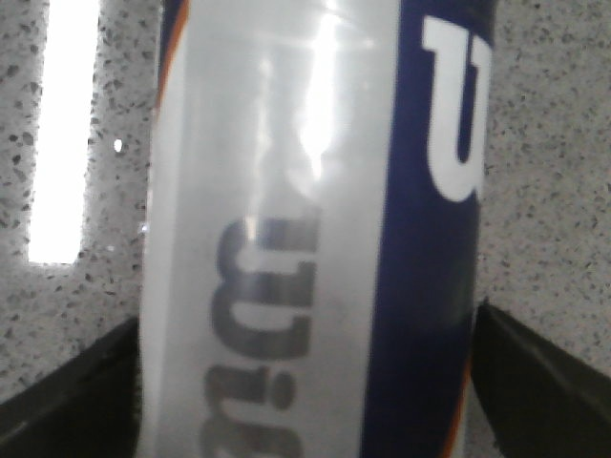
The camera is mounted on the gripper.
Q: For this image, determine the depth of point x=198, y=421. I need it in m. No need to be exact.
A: Roughly 0.07 metres.
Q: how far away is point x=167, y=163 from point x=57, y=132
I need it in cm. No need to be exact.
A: Roughly 7 centimetres.
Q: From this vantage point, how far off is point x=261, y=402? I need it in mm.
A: Roughly 70 millimetres.
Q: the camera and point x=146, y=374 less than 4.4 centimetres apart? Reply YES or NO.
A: NO.
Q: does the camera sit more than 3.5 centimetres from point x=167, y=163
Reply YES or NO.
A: YES.
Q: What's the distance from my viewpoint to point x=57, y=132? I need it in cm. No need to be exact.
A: Roughly 13 centimetres.
